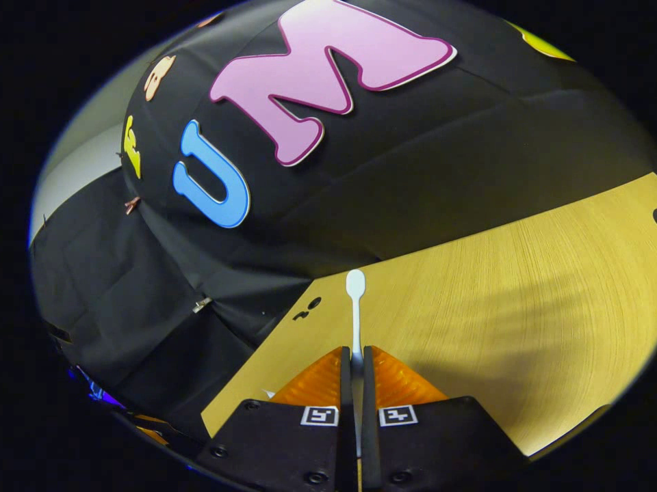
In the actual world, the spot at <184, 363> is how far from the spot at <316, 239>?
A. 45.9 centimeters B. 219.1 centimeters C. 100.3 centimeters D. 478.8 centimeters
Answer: C
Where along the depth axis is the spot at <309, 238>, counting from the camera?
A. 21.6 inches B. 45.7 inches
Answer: A
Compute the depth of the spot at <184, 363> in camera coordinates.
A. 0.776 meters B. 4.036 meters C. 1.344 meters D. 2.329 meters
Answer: A
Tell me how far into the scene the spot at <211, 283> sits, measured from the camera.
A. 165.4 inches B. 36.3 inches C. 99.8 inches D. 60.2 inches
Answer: B
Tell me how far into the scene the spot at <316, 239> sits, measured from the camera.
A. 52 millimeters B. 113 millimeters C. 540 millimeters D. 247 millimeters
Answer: C
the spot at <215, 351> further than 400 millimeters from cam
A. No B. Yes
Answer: B
